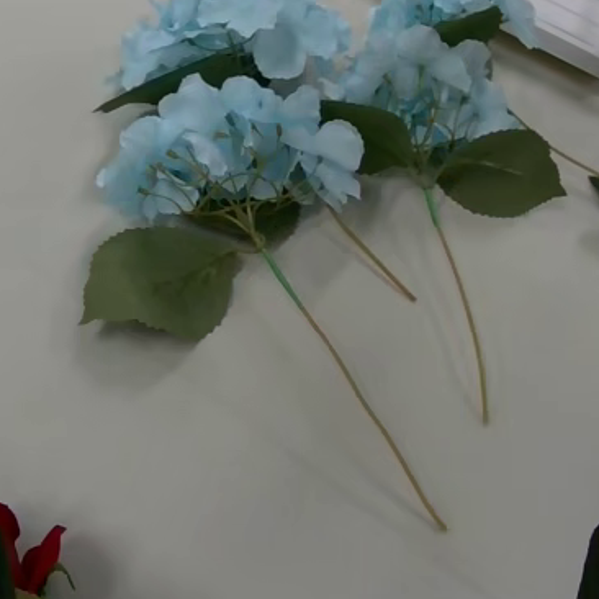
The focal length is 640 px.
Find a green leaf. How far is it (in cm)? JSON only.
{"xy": [180, 283], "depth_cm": 40.7}
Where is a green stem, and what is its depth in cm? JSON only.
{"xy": [396, 283], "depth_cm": 45.9}
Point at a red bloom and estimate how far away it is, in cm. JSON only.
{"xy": [36, 567], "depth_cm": 27.9}
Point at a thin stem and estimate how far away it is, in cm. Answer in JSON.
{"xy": [270, 262], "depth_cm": 43.8}
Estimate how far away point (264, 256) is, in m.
0.44
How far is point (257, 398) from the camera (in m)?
0.39
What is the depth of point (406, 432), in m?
0.40
